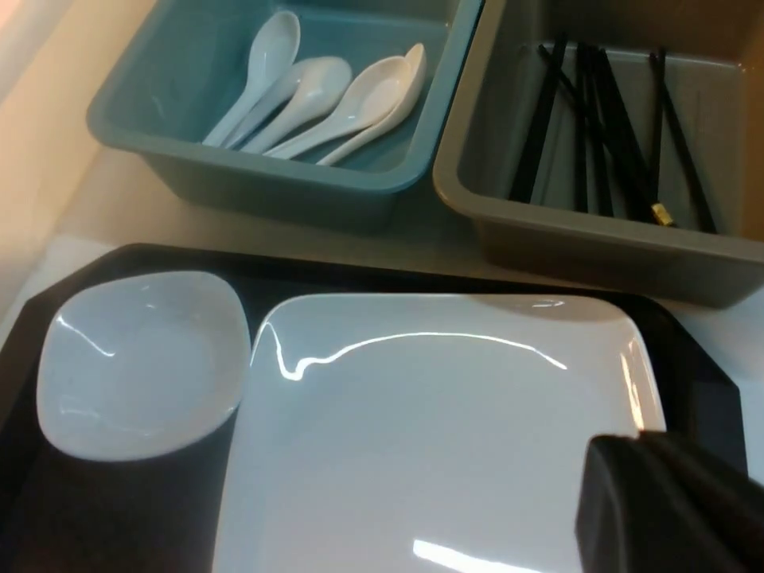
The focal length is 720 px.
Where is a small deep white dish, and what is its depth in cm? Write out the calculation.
Position in the image: (144, 360)
Opposite edges: (38, 377), (248, 356)
Apparent size = sqrt((248 - 38)^2 + (377 - 356)^2) = 211 px
Physical size: about 12.6 cm
Distance = focal length * physical size / apparent size = 720 * 12.6 / 211 = 43.0 cm
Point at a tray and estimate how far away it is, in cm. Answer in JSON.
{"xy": [27, 510], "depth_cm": 42.2}
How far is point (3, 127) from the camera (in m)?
0.451
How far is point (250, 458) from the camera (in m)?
0.415
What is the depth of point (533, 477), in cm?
39.8
